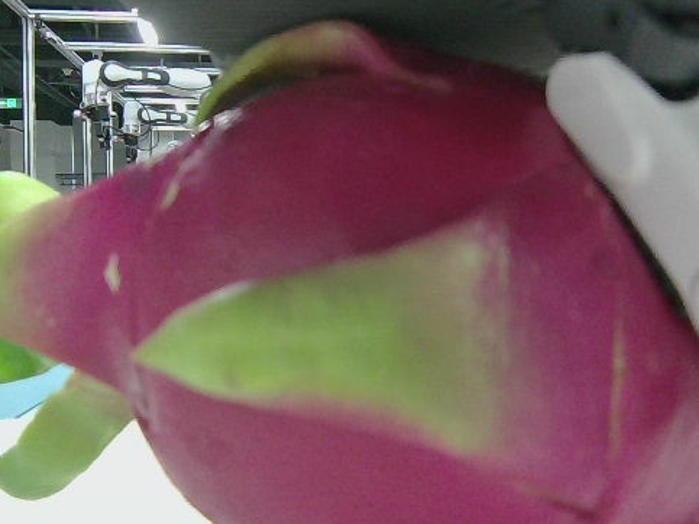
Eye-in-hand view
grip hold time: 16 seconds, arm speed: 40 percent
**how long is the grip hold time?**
the grip hold time is 16 seconds.

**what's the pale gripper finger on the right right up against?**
the dragon fruit

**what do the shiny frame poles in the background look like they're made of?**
metal

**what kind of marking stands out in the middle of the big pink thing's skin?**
a pointed green scale

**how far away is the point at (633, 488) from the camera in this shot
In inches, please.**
3.3

